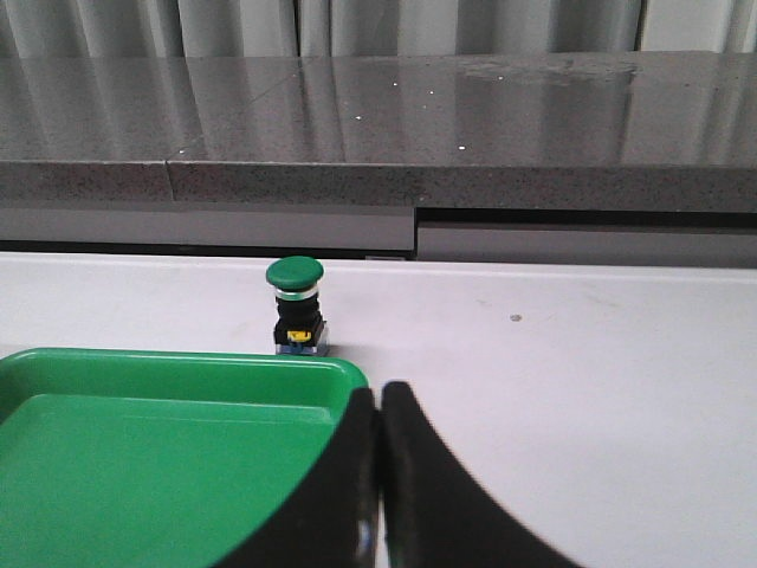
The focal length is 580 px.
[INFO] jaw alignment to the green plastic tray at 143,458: left: 13.9 cm, down: 15.2 cm
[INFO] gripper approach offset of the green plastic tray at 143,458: 18.4 cm
